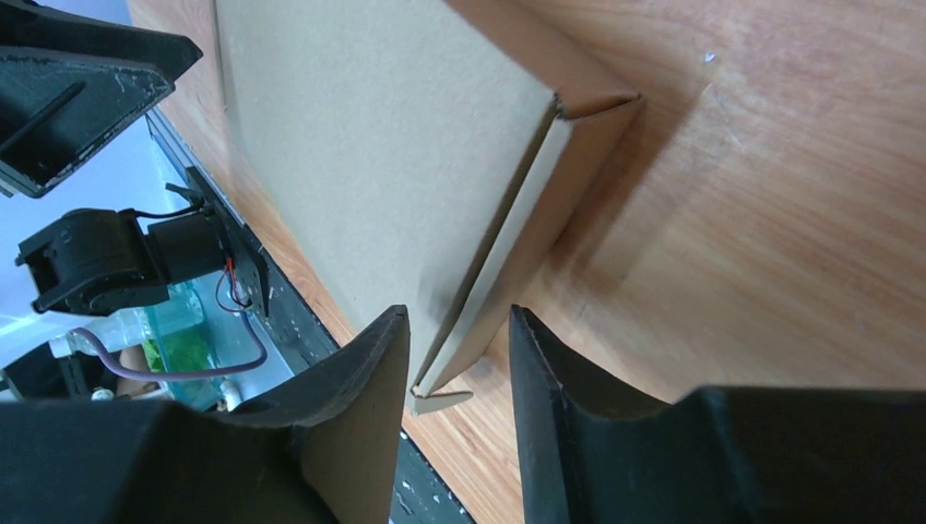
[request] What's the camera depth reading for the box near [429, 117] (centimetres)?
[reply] 12.3
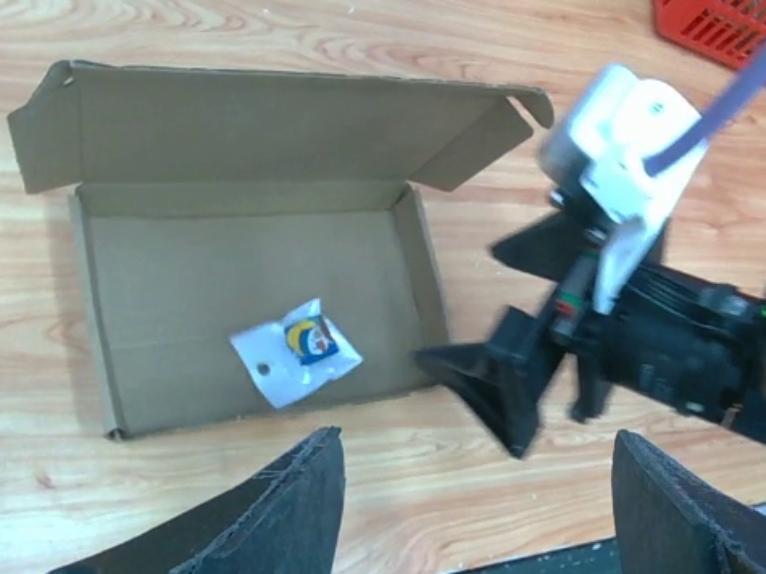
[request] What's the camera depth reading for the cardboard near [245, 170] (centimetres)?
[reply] 38.2
